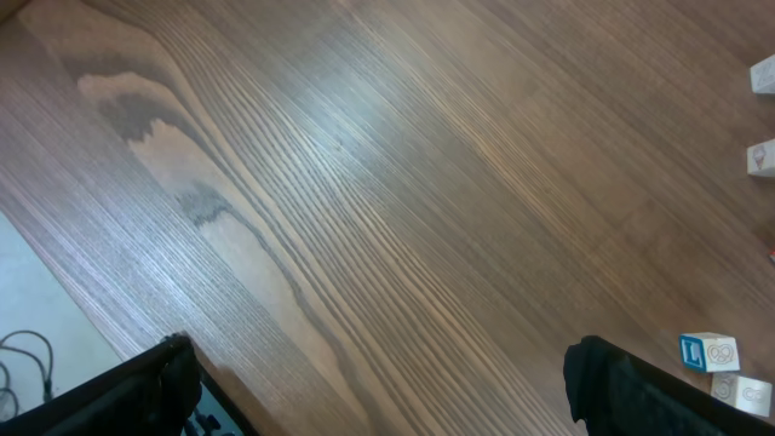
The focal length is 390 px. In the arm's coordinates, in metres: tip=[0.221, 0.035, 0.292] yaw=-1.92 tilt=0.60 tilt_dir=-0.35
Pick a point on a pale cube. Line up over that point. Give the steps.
Pale cube: at (741, 391)
Spot straight below the gripper: (388, 295)
Gap right in the image ≈ 0.321 m
Gap up in the image ≈ -0.083 m
Image right, in the arm's axes = (cos(yaw), sin(yaw)) = (cos(-1.92), sin(-1.92)) = (-0.342, -0.940)
Image up, in the arm's axes = (-sin(yaw), cos(yaw)) = (0.940, -0.342)
Move = gap right × image right + gap up × image up = 0.321 × (-0.342, -0.940) + (-0.083) × (0.940, -0.342) = (-0.188, -0.273) m
Target = tip + move = (0.221, 0.035) + (-0.188, -0.273) = (0.033, -0.238) m
Length of the move = √((-0.188)² + (-0.273)²) = 0.331 m
Lined up before the move (within 0.02 m)? 0.331 ≥ 0.02, so no
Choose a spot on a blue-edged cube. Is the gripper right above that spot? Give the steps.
Blue-edged cube: at (709, 349)
Spot straight below the gripper: (388, 295)
Gap right in the image ≈ 0.295 m
Gap up in the image ≈ -0.047 m
Image right, in the arm's axes = (cos(yaw), sin(yaw)) = (cos(-1.92), sin(-1.92)) = (-0.342, -0.940)
Image up, in the arm's axes = (-sin(yaw), cos(yaw)) = (0.940, -0.342)
Move = gap right × image right + gap up × image up = 0.295 × (-0.342, -0.940) + (-0.047) × (0.940, -0.342) = (-0.145, -0.261) m
Target = tip + move = (0.221, 0.035) + (-0.145, -0.261) = (0.076, -0.226) m
Length of the move = √((-0.145)² + (-0.261)²) = 0.299 m
Lined up (within 0.02 m)? 0.299 ≥ 0.02, so no
